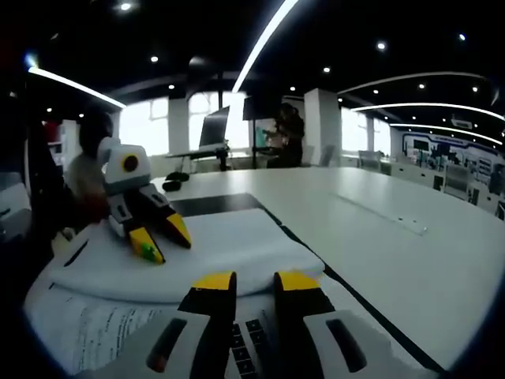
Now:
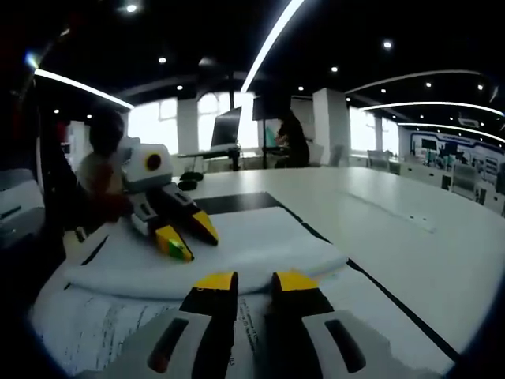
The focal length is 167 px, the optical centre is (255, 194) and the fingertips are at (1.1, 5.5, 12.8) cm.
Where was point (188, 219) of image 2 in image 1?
[163, 221]
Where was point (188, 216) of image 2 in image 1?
[163, 218]
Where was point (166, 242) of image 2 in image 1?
[140, 244]
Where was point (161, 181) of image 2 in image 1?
[138, 183]
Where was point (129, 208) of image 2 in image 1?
[108, 210]
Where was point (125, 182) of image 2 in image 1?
[104, 184]
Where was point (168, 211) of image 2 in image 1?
[144, 213]
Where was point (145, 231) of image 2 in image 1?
[121, 233]
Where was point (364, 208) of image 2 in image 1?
[352, 210]
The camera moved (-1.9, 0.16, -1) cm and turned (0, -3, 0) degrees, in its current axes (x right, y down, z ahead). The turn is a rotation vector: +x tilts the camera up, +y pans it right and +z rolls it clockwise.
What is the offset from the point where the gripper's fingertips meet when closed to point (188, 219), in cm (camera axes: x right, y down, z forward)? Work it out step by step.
In image 1: (163, 221)
Lens distortion: too large to triangulate
Depth ≈ 21.0 cm
Right of the camera ≈ -8.9 cm
Down from the camera ≈ 3.3 cm
Offset = (right, down, depth) − fingertips = (-8.9, 3.3, 21.0) − (1.1, 5.5, 12.8) = (-10.0, -2.2, 8.2) cm
If I closed now, would that point be between the fingertips? no
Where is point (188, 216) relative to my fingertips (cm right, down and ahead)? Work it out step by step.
In image 1: (163, 218)
Lens distortion: too large to triangulate
Depth ≈ 20.8 cm
Right of the camera ≈ -8.8 cm
Down from the camera ≈ 3.0 cm
Offset = (right, down, depth) − fingertips = (-8.8, 3.0, 20.8) − (1.1, 5.5, 12.8) = (-9.9, -2.5, 8.0) cm
If I closed now, would that point be between the fingertips? no
